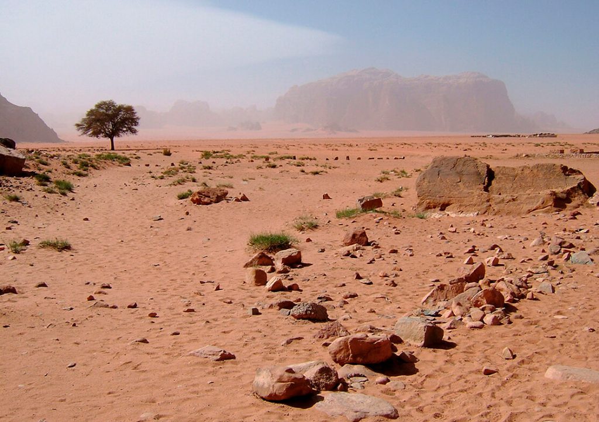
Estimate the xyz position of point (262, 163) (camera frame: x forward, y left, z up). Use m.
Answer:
(29.86, 2.20, 2.83)

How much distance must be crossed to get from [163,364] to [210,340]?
77 centimetres

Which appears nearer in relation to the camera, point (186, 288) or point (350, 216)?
point (186, 288)

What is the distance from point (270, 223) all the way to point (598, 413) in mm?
10389

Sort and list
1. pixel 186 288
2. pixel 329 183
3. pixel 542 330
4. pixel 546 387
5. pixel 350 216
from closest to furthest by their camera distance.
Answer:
pixel 546 387, pixel 542 330, pixel 186 288, pixel 350 216, pixel 329 183

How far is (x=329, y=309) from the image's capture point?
653 centimetres

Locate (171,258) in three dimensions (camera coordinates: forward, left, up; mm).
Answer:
(10344, 2629, -970)

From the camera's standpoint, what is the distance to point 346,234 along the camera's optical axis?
34.4ft

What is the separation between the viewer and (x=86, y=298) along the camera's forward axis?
24.3 feet

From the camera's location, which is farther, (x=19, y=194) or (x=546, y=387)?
(x=19, y=194)

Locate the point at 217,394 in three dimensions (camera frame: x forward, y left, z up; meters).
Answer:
(4.14, 0.67, -1.50)

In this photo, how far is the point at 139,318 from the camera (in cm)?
636

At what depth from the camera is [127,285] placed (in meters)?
8.26

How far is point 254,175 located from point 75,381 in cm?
1996

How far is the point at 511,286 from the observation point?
6.54m

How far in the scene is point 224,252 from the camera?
35.1 ft

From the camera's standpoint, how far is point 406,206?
48.4 ft

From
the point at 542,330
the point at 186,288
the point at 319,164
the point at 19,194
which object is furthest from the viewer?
the point at 319,164

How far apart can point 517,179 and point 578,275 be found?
20.9ft

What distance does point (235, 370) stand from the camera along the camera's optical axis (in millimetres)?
4629

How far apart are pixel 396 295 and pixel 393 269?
132 cm

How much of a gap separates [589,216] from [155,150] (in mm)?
40909

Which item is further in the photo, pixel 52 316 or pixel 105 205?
pixel 105 205
